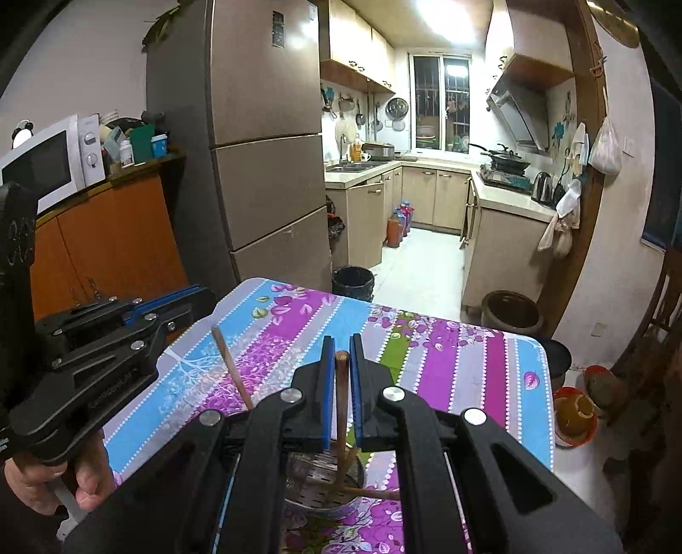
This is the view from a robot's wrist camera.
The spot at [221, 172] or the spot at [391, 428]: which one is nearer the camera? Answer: the spot at [391, 428]
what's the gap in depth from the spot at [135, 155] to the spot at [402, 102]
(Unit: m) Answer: 2.01 metres
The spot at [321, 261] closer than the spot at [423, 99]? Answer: yep
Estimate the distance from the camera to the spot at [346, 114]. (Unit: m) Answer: 2.34 metres
